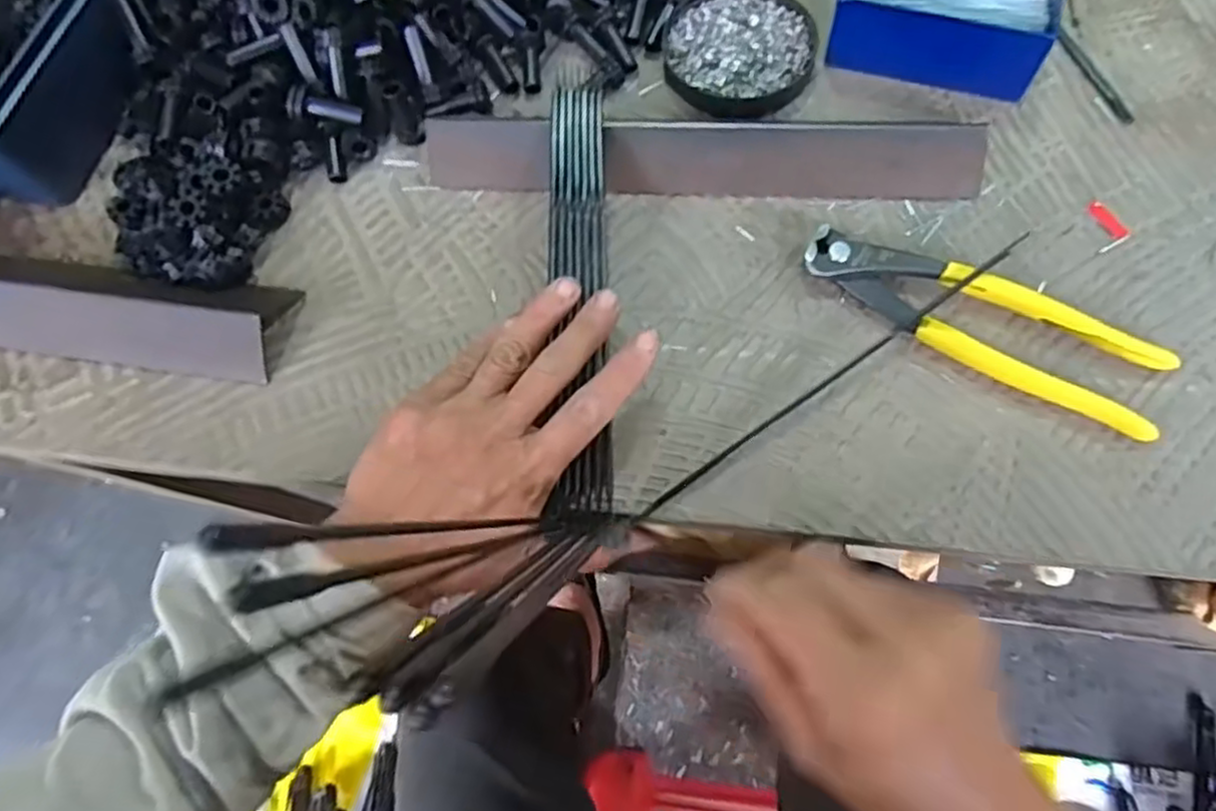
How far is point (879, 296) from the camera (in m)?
0.320
